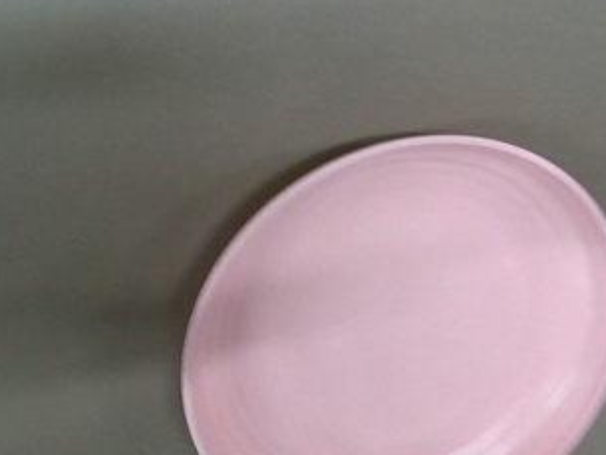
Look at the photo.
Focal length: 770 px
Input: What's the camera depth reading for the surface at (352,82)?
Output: 30.0 centimetres
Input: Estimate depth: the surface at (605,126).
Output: 33.3 centimetres
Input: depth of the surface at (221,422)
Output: 32.6 centimetres
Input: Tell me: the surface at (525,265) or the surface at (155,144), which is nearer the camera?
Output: the surface at (155,144)
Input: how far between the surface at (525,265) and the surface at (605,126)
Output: 7.0 centimetres
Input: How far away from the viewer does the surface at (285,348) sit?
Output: 33.2 centimetres
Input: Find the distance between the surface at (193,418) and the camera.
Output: 30.8 centimetres
